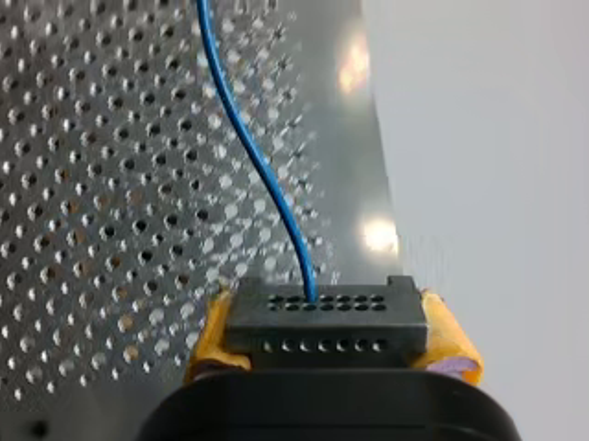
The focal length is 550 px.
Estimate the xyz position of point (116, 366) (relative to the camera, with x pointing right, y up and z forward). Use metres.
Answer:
(-0.116, -0.096, 0.365)

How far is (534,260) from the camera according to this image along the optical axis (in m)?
0.417

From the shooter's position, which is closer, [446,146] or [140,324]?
[140,324]

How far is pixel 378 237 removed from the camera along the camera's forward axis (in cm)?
38.9

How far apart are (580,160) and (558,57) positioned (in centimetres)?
7.9

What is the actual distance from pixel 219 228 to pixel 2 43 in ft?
0.575

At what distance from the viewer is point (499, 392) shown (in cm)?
41.8

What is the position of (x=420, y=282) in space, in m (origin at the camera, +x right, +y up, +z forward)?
(0.094, -0.046, 0.406)

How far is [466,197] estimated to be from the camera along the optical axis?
40.7 centimetres

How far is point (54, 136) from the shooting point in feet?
1.182

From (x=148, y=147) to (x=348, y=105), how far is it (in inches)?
5.44

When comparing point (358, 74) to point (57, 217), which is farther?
point (358, 74)

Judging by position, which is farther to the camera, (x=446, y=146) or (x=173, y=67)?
(x=446, y=146)

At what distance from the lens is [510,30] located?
404 mm

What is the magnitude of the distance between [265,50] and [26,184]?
177 mm

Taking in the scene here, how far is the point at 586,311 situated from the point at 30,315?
1.310 ft

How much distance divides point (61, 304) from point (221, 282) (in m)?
0.101

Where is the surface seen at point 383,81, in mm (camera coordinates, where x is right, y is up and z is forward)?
(63, 98, 393)

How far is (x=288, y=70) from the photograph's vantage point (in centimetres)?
38.0

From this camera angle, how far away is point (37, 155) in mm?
359

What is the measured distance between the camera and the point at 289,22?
38.0 centimetres
